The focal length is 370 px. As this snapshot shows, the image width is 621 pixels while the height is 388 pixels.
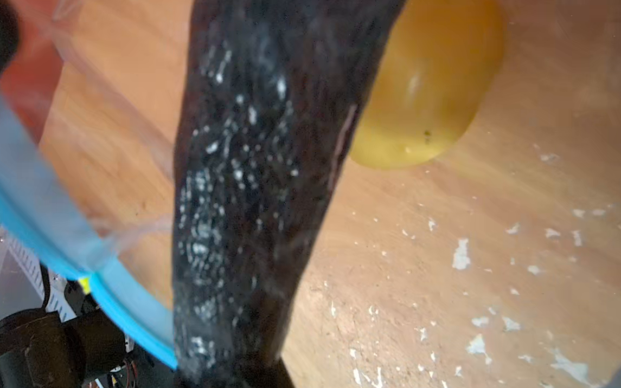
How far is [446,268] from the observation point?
0.908 feet

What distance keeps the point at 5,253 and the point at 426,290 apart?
58.7 centimetres

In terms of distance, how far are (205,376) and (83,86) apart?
0.452 metres

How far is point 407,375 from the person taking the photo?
29.0cm

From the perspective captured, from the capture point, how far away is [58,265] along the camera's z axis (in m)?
0.074

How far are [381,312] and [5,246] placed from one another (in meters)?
0.555

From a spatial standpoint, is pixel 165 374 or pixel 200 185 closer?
pixel 200 185

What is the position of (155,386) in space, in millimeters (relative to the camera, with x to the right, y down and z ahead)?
(-163, 188, 371)

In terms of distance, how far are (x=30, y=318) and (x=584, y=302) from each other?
410mm

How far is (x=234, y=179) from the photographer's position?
0.059 metres

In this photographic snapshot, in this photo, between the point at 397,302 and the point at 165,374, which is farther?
the point at 165,374

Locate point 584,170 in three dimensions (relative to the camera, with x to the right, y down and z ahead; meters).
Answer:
(0.152, -0.014, 0.249)

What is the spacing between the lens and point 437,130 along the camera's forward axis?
17.6cm

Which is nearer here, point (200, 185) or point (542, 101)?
point (200, 185)

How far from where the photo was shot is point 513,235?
26.3 cm

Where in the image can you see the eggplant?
[263, 74]

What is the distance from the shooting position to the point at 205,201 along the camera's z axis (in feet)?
0.199

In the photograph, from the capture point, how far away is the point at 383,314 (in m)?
0.293
